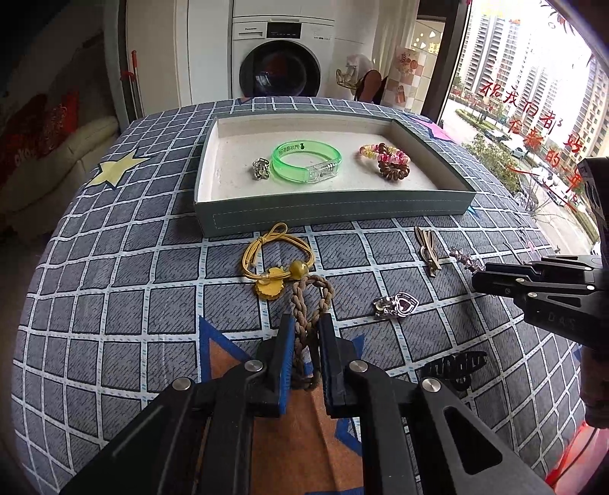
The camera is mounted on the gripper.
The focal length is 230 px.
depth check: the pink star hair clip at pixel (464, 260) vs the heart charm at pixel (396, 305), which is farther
pink star hair clip

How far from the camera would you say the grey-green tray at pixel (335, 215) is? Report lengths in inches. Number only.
7.7

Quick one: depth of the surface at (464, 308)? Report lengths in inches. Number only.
6.3

